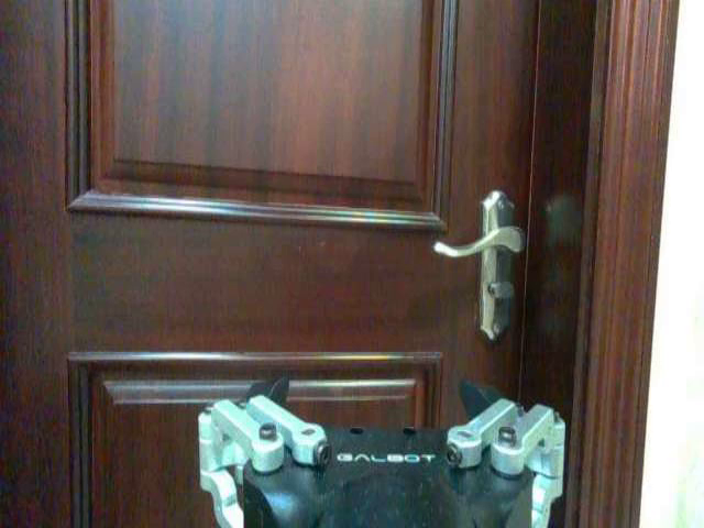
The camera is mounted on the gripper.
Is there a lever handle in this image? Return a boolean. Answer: true
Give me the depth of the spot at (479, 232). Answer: 48.9 centimeters
